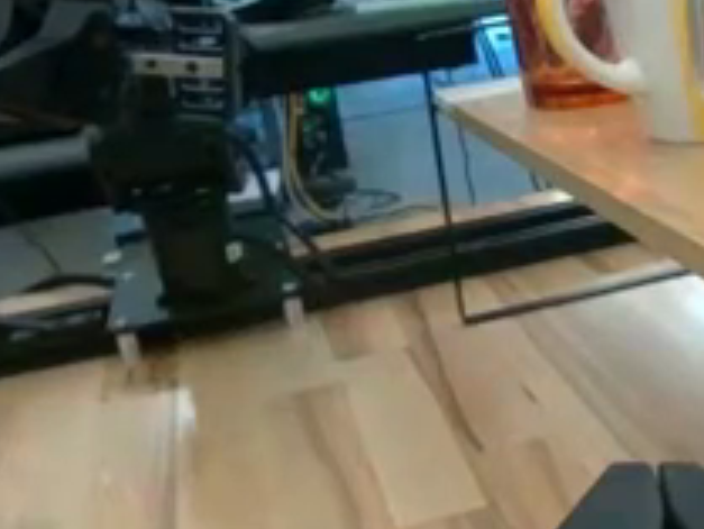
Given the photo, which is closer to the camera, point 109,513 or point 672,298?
point 109,513

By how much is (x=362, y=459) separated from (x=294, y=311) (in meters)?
0.227

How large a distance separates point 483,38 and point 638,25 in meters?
0.777

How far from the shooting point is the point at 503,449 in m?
0.528

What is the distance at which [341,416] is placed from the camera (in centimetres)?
60.2

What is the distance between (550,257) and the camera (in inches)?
30.92

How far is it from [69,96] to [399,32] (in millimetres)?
637

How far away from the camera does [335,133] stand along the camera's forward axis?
1.206 meters

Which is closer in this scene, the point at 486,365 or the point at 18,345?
the point at 486,365

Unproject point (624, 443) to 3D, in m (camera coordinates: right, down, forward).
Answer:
(0.132, 0.086, 0.511)

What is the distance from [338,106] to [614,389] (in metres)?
0.700

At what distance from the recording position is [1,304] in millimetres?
887

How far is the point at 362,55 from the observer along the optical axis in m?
1.154

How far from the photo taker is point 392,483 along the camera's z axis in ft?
1.701

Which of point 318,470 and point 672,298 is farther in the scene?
point 672,298

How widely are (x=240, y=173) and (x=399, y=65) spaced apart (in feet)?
1.439

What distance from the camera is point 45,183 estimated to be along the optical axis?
45.89 inches

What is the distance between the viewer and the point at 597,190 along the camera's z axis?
39.1 cm

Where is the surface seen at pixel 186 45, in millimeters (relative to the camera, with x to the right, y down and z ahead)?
(-80, -111, 587)

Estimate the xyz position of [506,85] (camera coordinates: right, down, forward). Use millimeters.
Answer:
(94, -107, 654)

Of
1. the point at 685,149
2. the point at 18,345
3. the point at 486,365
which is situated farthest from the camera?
the point at 18,345

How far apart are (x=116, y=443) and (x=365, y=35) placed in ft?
2.089

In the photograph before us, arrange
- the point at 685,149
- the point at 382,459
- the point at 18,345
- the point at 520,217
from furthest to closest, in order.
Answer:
the point at 520,217 > the point at 18,345 > the point at 382,459 > the point at 685,149
